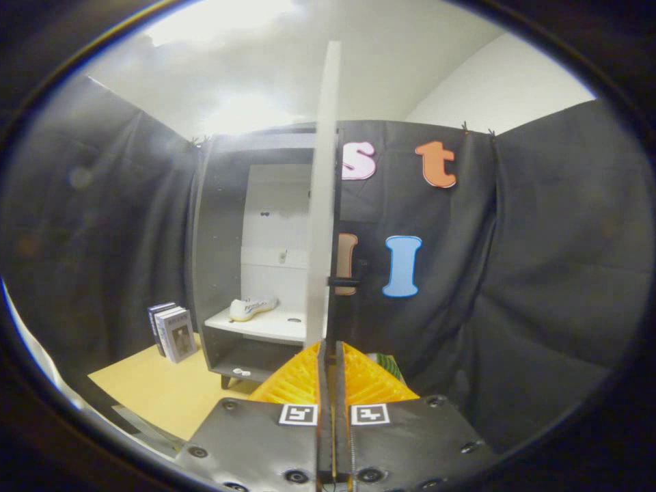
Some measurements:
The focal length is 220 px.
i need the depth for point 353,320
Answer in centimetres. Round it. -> Depth: 100 cm.
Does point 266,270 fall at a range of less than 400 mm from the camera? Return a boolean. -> false
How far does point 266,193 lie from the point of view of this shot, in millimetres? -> Close to 837 mm.
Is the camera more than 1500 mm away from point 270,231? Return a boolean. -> false
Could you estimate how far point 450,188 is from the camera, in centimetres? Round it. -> Roughly 88 cm from the viewpoint.
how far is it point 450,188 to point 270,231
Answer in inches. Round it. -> Close to 32 in.
